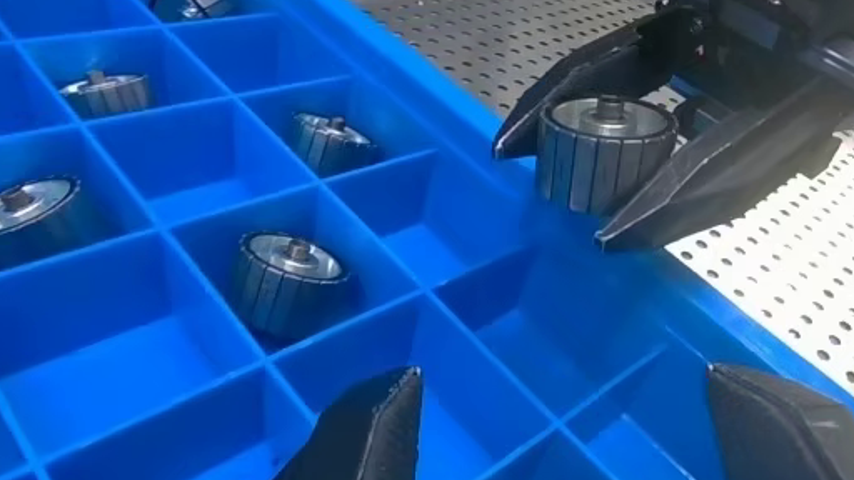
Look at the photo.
Could you tell me whether the metal roller located at x=604, y=145 would fit into a gap 6.2 cm wide? Yes or no?
yes
What distance is the metal roller located at x=604, y=145 from the camera at? (in centimetres) No need to be exact. Digits only.
17
